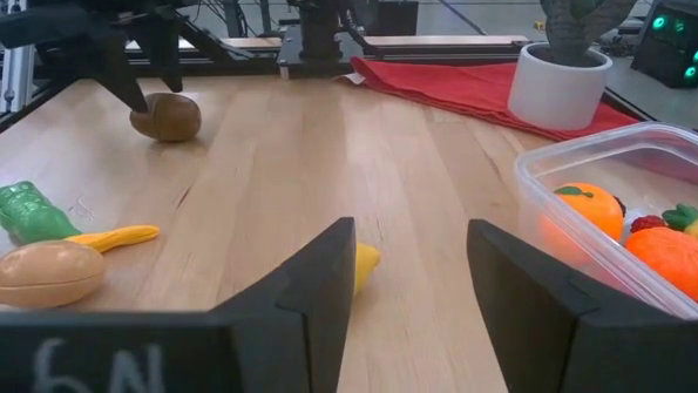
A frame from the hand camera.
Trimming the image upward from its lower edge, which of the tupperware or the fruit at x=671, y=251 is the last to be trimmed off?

the tupperware

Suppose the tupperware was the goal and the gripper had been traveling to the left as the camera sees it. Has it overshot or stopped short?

overshot

